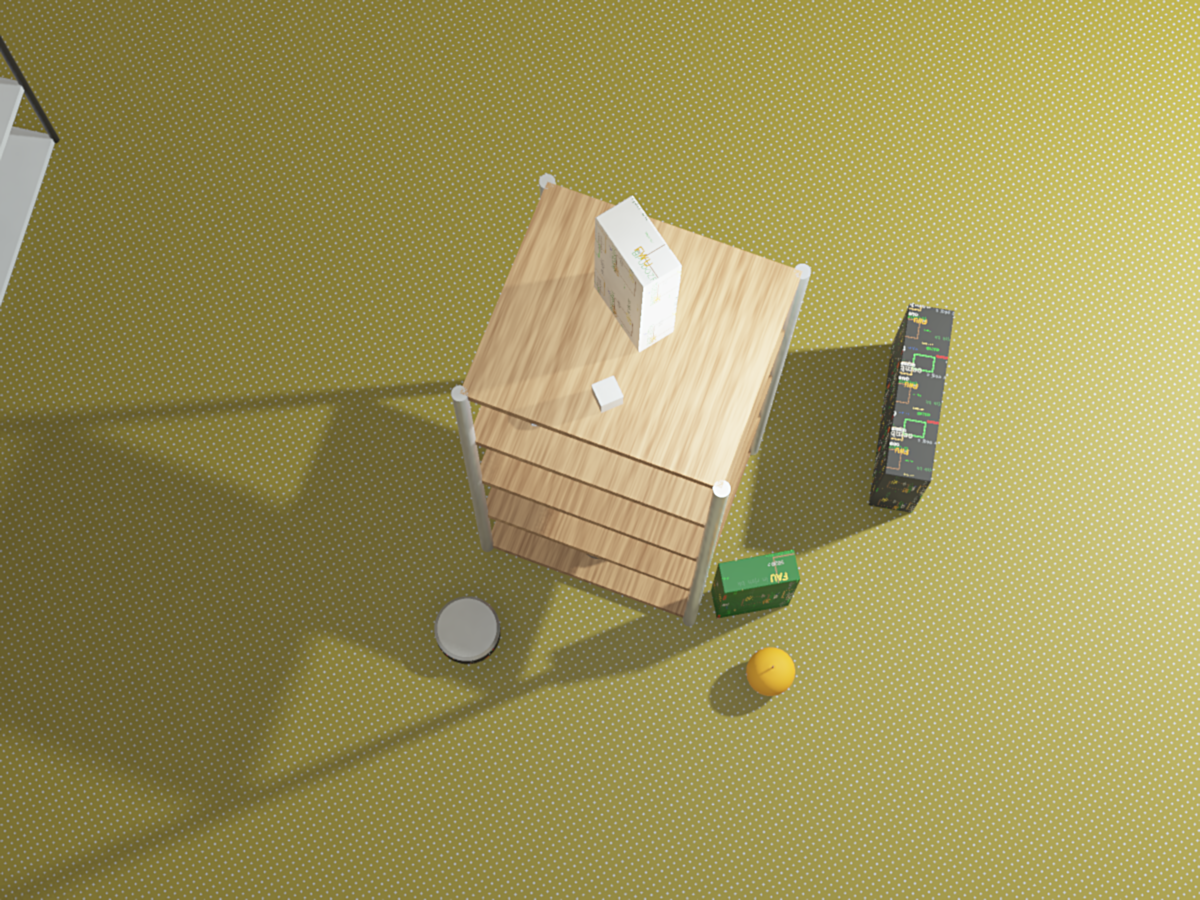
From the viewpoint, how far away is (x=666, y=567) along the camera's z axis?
2595mm

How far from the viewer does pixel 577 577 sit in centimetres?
276.4

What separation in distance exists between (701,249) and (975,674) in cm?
84.0

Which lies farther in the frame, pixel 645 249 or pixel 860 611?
pixel 860 611

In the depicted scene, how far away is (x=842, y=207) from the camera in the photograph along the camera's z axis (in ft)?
9.585

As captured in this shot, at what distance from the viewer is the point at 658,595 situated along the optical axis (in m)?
2.752

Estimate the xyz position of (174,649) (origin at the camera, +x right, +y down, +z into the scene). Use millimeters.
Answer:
(-555, 260, 2742)

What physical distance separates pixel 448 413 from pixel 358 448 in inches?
5.10

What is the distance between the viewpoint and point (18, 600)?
9.048 ft

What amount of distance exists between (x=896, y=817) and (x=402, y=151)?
1132 mm

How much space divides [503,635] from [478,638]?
4.8cm

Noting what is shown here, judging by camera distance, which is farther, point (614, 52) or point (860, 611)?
point (614, 52)

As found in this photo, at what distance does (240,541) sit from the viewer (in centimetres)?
278.2

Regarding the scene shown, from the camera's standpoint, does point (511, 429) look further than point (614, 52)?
No

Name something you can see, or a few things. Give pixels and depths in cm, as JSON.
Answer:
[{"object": "can", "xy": [467, 630], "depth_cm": 271.6}]

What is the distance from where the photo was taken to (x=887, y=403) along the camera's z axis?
9.123ft

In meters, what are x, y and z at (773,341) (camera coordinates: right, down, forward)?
(0.178, -0.112, 2.161)

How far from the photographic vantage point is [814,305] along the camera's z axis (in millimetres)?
2881
